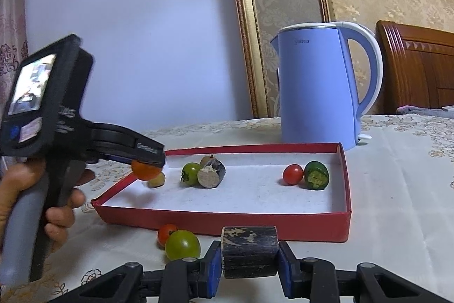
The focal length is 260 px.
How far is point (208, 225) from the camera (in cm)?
26.3
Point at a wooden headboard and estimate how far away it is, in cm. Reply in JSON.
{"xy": [431, 67], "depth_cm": 93.1}
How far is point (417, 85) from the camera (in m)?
0.96
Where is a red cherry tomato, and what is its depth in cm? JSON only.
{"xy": [293, 173], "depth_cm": 33.6}
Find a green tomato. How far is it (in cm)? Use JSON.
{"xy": [182, 244], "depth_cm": 22.4}
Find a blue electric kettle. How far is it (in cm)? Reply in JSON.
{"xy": [321, 108], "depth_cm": 42.0}
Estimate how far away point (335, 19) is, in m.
0.91
